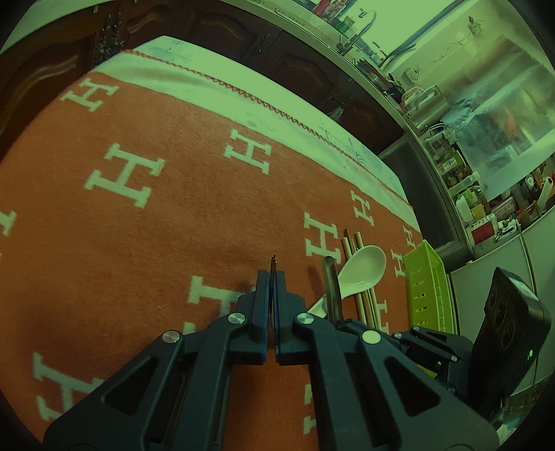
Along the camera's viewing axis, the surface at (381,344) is 6 cm out.
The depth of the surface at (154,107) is 17 cm.
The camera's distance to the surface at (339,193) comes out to 28 cm.
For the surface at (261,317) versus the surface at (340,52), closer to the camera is the surface at (261,317).
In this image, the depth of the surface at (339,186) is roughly 30 cm.
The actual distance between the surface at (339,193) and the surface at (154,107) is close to 25 cm.
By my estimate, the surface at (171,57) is 23 cm from the camera.
